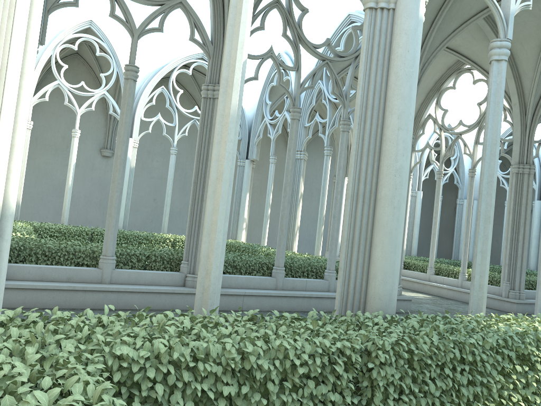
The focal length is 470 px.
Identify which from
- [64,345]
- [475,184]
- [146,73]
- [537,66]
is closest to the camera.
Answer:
[64,345]

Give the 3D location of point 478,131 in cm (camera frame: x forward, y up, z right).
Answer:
(1464, 222, 650)

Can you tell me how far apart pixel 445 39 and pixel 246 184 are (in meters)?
9.30

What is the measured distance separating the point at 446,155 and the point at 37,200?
15516 millimetres

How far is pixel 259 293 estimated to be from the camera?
8765 mm

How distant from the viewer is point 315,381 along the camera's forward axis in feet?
10.2

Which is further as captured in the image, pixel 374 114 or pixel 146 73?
pixel 146 73

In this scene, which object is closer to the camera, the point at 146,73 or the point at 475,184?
the point at 146,73

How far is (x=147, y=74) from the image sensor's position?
17.3 m

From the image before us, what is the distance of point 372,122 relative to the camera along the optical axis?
4506mm

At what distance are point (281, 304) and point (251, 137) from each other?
9861 mm

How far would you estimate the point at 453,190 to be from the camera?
30058 mm

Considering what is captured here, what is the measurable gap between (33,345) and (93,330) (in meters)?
0.52

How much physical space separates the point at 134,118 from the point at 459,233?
55.9 feet

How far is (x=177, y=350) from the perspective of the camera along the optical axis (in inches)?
100

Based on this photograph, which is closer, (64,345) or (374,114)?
(64,345)

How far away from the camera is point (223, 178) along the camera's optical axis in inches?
149

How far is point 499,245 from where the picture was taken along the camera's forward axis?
27381 mm

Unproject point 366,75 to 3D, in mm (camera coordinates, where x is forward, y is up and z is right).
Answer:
(4537, 1230, 934)

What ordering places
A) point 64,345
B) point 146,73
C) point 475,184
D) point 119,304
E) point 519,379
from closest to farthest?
point 64,345 → point 519,379 → point 119,304 → point 146,73 → point 475,184

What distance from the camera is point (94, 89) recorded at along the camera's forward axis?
773 inches

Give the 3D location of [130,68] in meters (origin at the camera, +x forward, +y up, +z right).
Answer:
(7.93, 2.27, -2.37)

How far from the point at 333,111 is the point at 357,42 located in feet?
31.4
